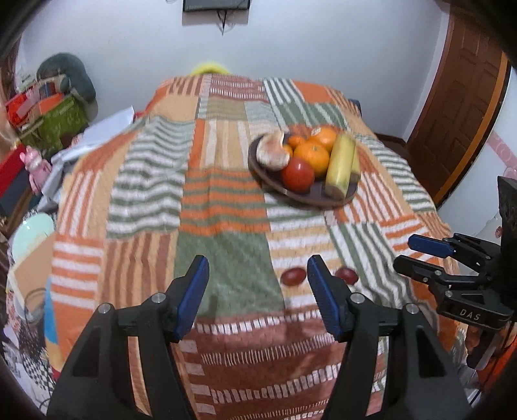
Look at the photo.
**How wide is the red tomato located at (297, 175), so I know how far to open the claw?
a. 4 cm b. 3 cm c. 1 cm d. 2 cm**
a

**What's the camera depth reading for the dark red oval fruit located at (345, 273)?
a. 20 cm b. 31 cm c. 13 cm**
a

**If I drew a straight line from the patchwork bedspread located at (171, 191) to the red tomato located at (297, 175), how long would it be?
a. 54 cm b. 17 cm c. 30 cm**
b

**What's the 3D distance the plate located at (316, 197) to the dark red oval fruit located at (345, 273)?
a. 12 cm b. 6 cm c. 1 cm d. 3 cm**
a

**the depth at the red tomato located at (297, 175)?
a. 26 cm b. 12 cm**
a

